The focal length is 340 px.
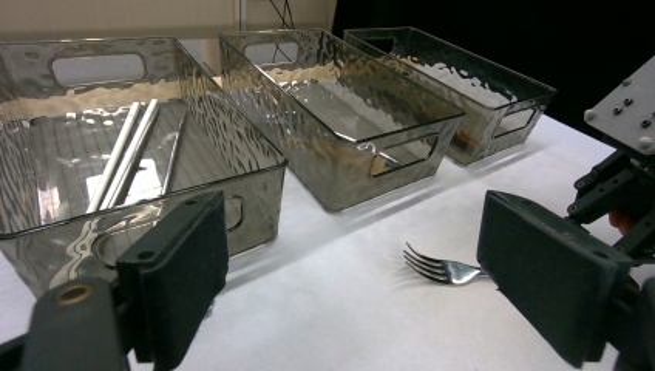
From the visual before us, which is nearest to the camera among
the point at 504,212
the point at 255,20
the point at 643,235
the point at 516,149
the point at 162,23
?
the point at 504,212

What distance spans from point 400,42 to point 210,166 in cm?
42.2

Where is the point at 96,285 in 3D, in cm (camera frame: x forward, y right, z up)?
(6.2, -4.3, -1.9)

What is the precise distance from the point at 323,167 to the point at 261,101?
115 millimetres

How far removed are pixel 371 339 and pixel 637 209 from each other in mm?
216

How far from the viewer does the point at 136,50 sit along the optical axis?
356mm

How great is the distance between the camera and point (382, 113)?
422 mm

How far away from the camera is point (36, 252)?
0.522 ft

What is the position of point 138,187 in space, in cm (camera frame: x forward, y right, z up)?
(28.6, -16.2, -0.2)

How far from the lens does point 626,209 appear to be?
24.8cm

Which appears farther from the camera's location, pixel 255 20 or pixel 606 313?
pixel 255 20

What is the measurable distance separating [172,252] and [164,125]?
33.8cm

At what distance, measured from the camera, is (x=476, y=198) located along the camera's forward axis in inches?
13.77

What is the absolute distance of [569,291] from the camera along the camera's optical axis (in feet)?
0.230

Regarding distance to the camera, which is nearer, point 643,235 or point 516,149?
point 643,235

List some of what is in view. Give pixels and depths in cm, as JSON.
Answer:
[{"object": "fork prongs", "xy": [433, 265], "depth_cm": 26.9}]

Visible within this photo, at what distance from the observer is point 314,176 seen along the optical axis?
0.302m

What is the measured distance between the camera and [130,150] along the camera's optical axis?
1.023 feet
